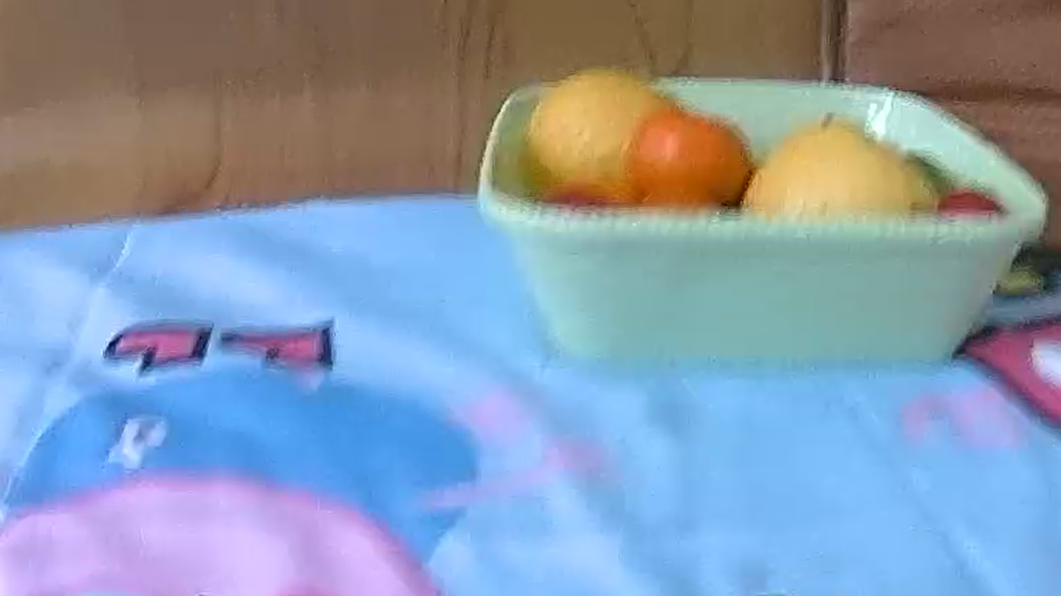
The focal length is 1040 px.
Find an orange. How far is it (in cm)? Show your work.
Pixel: (689, 160)
Endpoints: (629, 154), (750, 162)
Apparent size = sqrt((750 - 629)**2 + (162 - 154)**2) = 121 px
Physical size ~ 3.9 cm
Distance from the camera = focal length * physical size / apparent size = 1040 * 3.9 / 121 = 33.5 cm
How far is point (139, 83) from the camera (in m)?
0.459
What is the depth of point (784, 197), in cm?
30.0
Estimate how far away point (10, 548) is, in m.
0.239
